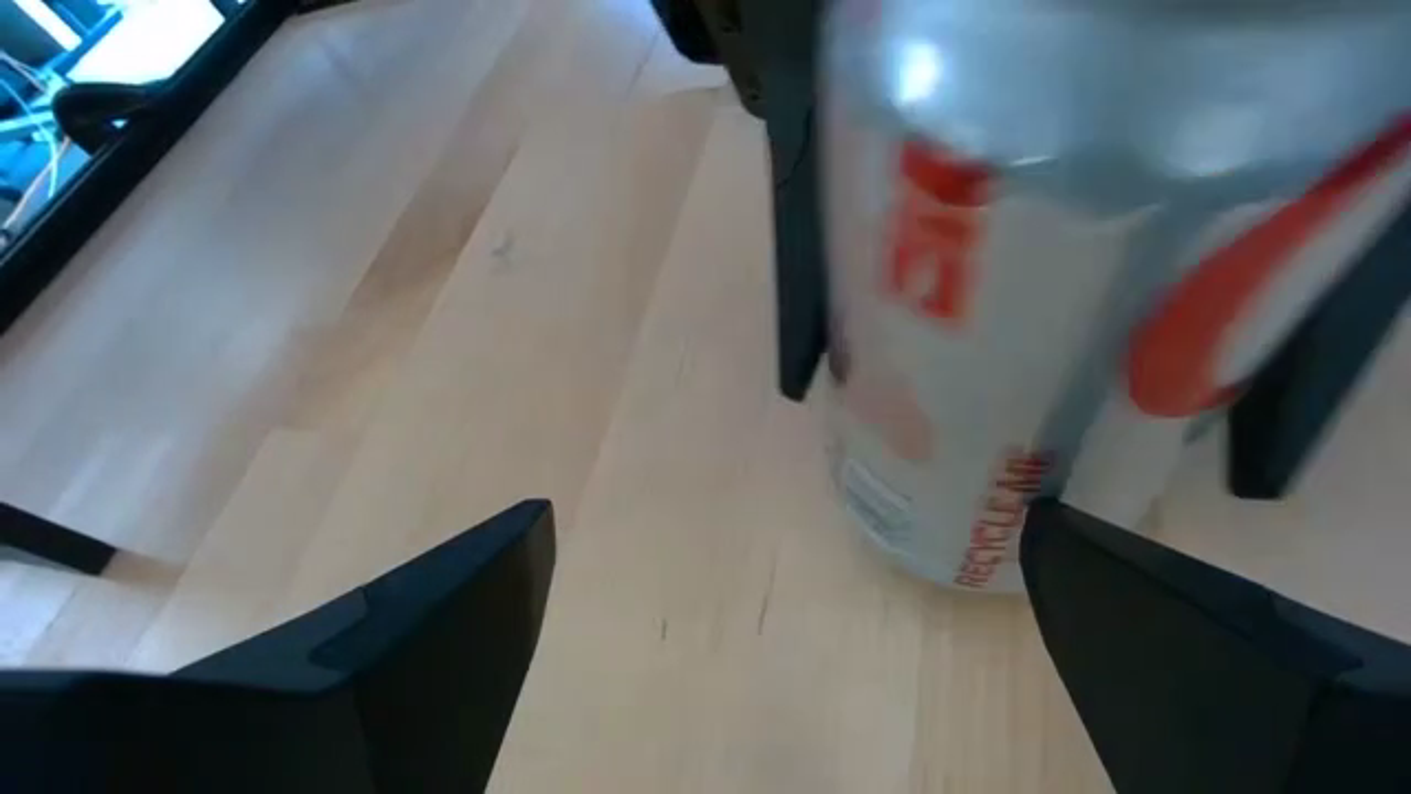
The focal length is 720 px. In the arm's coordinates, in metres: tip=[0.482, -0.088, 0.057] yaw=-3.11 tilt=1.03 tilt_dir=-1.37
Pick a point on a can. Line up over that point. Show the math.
Can: pixel (1118, 166)
Going straight down, the gripper lands at: (837, 654)
Offset right in the image ≈ 0.043 m
Offset up in the image ≈ 0.006 m
Image right, in the arm's axes = (cos(yaw), sin(yaw)) = (cos(-3.11), sin(-3.11)) = (-1.000, -0.032)
Image up, in the arm's axes = (-sin(yaw), cos(yaw)) = (0.032, -1.000)
Move = offset right × image right + offset up × image up = 0.043 × (-1.000, -0.032) + 0.006 × (0.032, -1.000) = (-0.043, -0.007) m
Goal = tip + move = (0.482, -0.088) + (-0.043, -0.007) = (0.439, -0.095) m
Length of the move = √((-0.043)² + (-0.007)²) = 0.044 m
Already lined up (within 0.02 m)? 0.044 ≥ 0.02, so no
